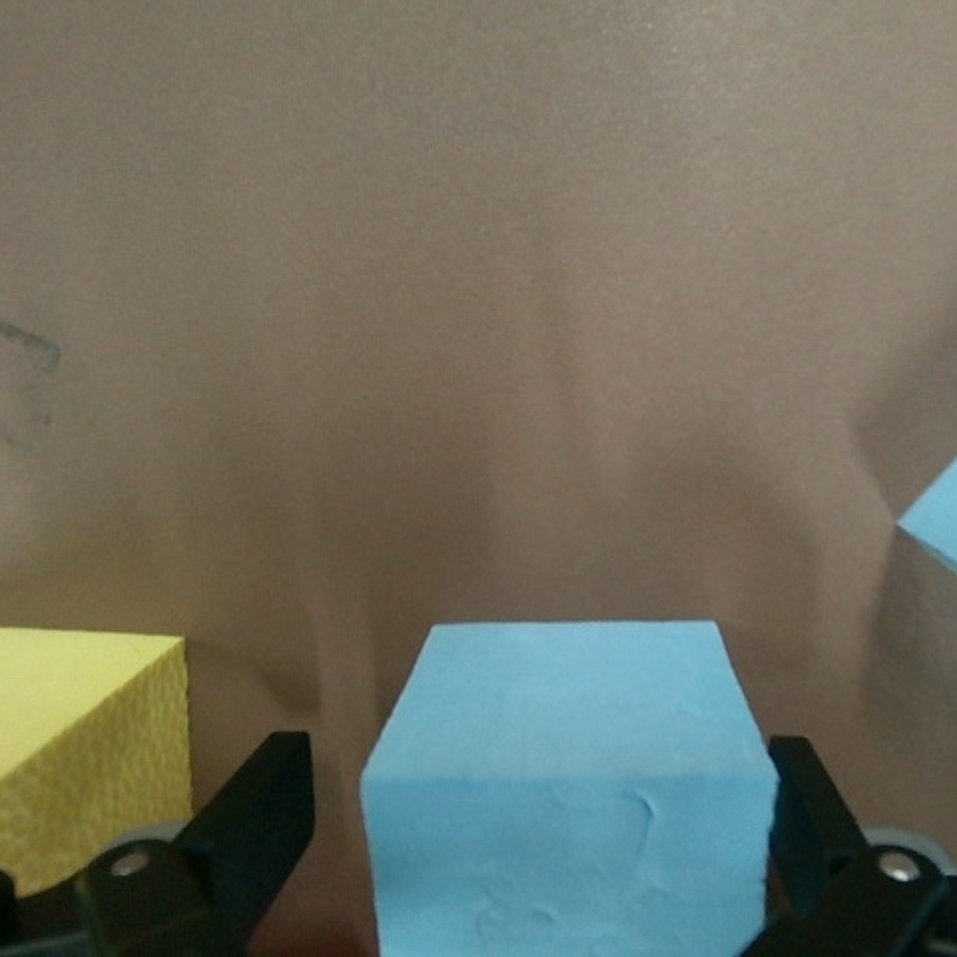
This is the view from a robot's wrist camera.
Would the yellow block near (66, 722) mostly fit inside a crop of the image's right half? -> No
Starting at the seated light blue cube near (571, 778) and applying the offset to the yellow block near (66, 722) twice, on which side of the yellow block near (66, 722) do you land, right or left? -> Left
